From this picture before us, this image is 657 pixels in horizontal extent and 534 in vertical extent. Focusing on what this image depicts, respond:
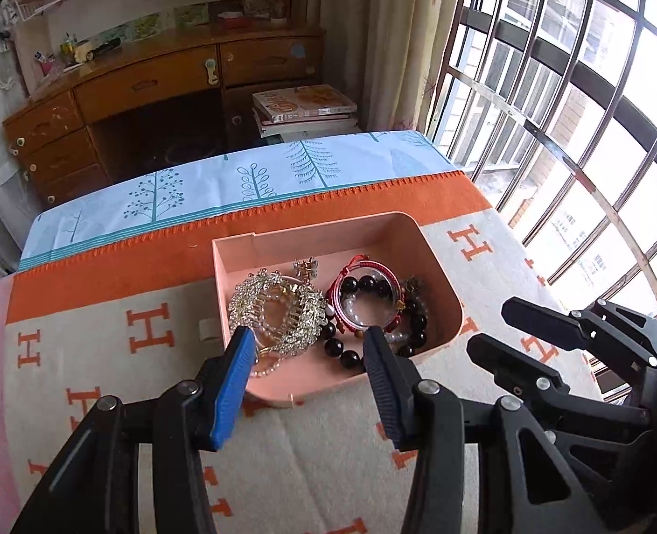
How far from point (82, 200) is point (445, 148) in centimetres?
101.6

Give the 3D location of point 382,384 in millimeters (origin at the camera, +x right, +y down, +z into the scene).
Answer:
(19, 40, 91)

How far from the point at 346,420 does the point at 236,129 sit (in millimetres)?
984

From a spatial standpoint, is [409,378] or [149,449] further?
[149,449]

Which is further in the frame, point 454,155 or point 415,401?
point 454,155

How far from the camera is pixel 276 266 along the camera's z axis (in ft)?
0.87

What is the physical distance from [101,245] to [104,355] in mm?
139

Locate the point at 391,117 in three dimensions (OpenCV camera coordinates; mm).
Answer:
(156, -355, 611)

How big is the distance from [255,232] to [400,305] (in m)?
0.16

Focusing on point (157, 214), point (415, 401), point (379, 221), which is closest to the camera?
point (415, 401)

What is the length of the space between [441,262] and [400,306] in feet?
0.30

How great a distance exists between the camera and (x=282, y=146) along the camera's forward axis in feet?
1.25

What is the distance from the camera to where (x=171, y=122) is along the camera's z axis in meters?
0.88

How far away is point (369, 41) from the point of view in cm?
56.7

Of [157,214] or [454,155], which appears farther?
[454,155]

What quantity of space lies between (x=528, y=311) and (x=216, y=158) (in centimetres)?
39.1

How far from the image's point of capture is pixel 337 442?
0.616 ft

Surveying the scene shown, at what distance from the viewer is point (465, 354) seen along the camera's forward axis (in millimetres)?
236

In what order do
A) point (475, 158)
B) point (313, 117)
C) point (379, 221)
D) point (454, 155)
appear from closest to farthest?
1. point (379, 221)
2. point (313, 117)
3. point (454, 155)
4. point (475, 158)

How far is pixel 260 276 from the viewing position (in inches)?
8.83

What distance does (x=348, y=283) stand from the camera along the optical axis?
24.2 centimetres

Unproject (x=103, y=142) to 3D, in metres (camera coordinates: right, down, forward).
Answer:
(-0.801, -0.441, 0.723)

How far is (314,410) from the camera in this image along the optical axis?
7.89 inches
